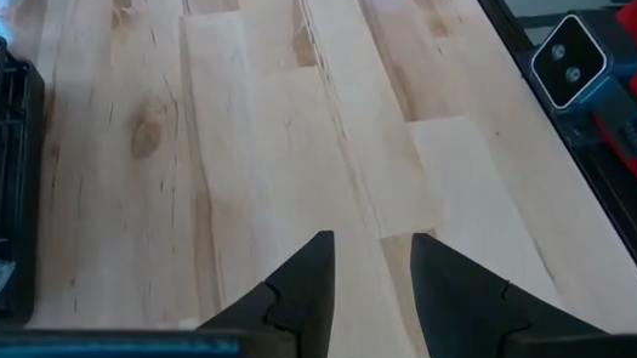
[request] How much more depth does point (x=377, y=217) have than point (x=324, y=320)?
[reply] ~13.0 cm
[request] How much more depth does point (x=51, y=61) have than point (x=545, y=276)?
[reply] ~6.3 cm
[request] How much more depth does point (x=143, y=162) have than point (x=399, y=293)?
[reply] ~3.4 cm
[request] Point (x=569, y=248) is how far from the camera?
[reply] ~20.6 cm
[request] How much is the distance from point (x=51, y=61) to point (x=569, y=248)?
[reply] ~33.3 cm
